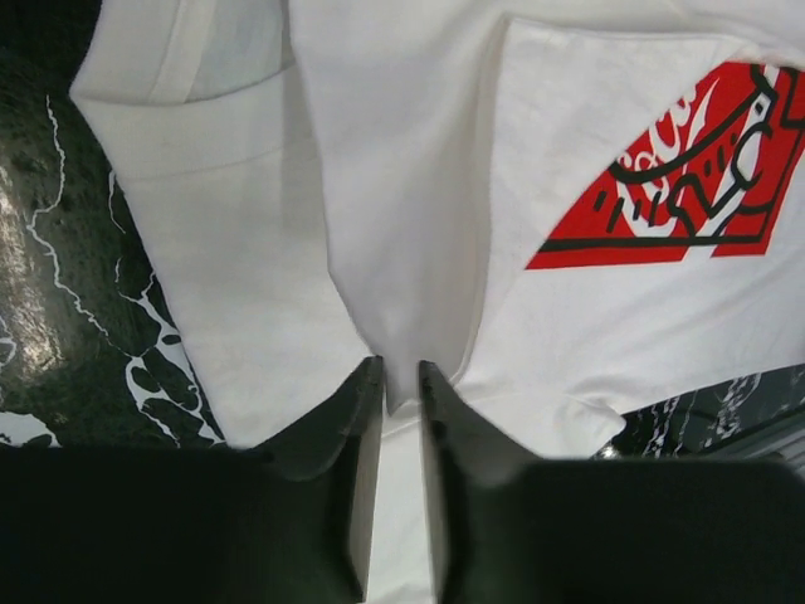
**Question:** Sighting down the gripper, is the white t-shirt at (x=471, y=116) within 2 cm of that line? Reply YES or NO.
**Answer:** NO

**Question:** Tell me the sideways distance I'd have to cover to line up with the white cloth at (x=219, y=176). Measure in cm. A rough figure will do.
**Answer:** left 7 cm

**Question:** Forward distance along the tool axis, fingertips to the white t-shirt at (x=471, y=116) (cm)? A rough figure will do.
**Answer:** ~12 cm

